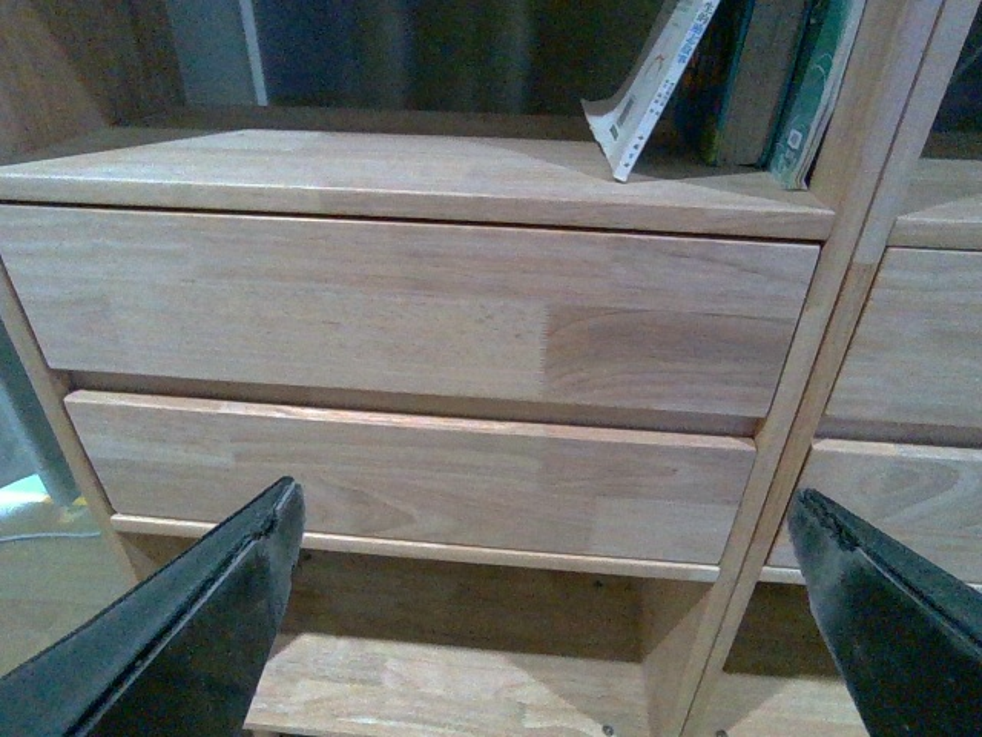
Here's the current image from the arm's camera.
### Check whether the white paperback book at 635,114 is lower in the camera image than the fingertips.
No.

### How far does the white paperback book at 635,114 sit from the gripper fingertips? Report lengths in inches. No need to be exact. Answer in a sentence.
Distance from the claw tips to the white paperback book at 635,114 is estimated at 15 inches.

